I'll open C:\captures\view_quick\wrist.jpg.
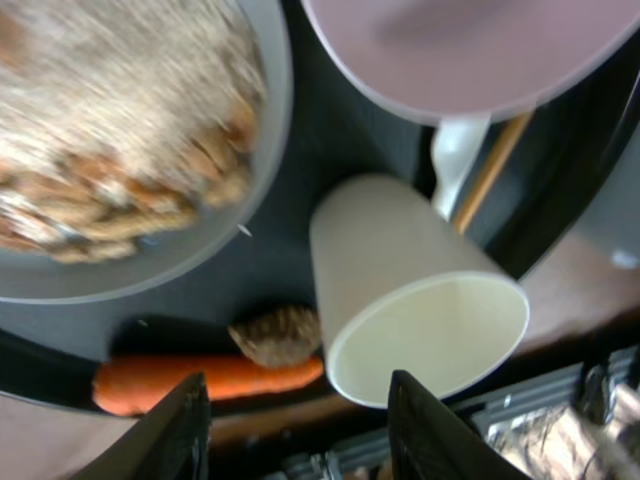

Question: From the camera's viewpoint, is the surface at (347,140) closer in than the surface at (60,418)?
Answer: Yes.

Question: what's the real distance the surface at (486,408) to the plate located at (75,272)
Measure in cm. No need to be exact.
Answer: Around 32 cm.

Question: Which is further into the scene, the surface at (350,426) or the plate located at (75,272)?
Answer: The surface at (350,426).

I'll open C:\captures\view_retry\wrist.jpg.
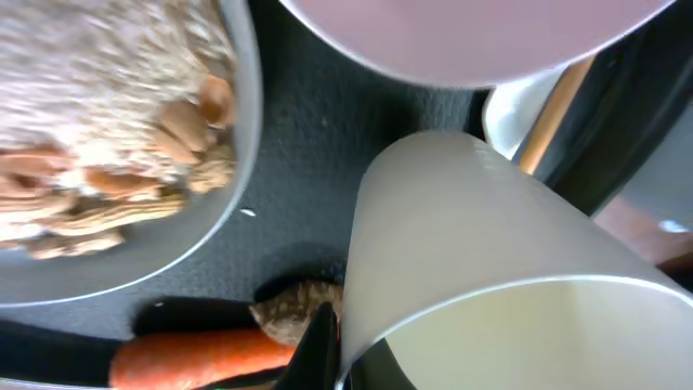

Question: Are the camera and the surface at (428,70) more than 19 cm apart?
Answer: No.

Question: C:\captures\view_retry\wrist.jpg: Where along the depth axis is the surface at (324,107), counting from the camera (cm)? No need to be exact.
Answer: Around 13 cm.

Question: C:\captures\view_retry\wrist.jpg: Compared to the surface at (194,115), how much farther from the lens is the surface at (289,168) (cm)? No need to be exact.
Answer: Around 3 cm.

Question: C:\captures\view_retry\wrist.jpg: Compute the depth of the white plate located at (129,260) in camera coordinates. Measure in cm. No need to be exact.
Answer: Around 15 cm.

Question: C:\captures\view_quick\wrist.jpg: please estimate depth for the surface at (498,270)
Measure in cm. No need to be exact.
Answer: Around 15 cm.

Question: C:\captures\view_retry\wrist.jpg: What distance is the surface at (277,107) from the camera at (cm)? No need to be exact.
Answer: Around 13 cm.

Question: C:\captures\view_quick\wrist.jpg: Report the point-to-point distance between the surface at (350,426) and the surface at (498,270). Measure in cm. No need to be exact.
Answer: Around 25 cm.

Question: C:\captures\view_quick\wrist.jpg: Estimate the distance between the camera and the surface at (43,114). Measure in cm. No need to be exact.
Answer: Around 14 cm.

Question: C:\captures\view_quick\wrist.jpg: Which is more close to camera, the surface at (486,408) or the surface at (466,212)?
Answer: The surface at (466,212).

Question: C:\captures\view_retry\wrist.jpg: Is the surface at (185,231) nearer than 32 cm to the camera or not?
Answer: Yes.

